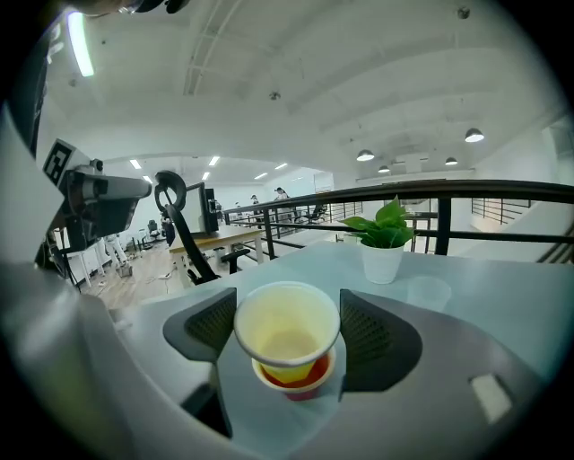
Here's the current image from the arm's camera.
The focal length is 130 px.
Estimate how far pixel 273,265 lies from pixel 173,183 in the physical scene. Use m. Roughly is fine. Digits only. 0.5
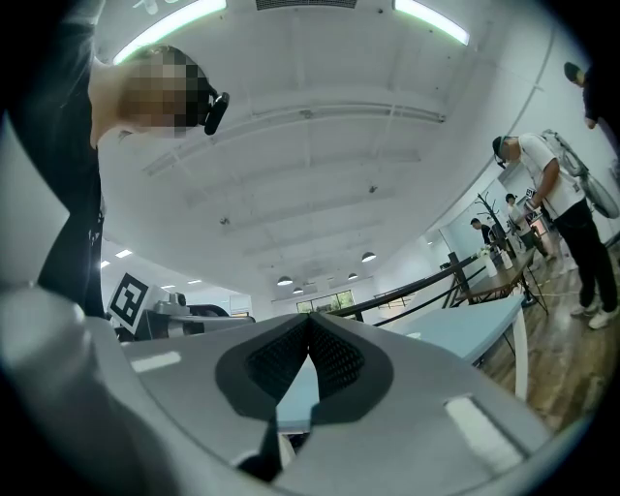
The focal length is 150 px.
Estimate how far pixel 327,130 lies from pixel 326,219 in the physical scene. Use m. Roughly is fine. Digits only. 2.7
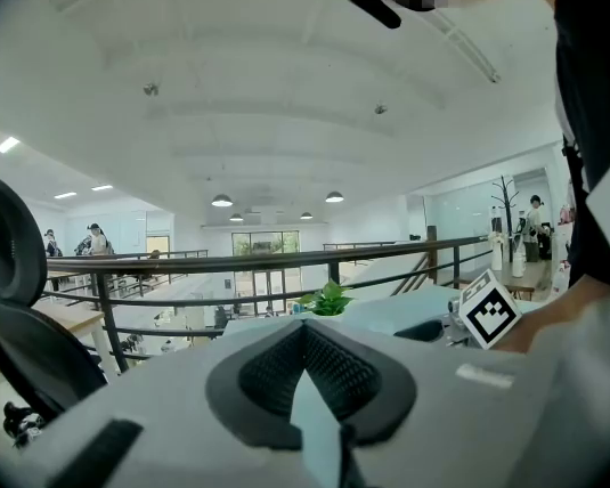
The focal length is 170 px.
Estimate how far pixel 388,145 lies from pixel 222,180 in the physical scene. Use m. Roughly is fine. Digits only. 5.2
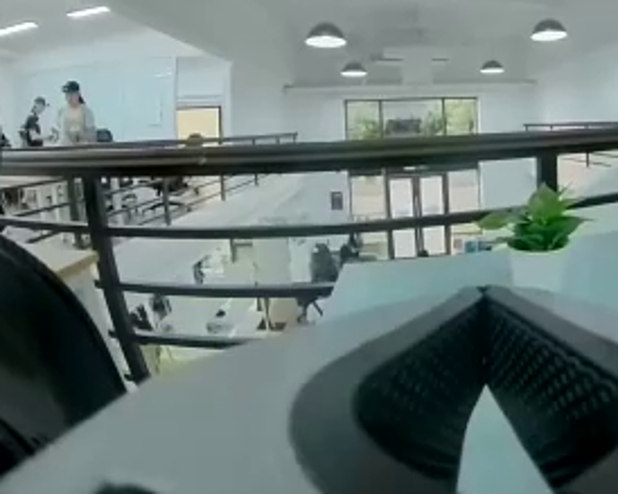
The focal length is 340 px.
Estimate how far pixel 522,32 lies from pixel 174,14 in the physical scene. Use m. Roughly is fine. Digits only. 5.9
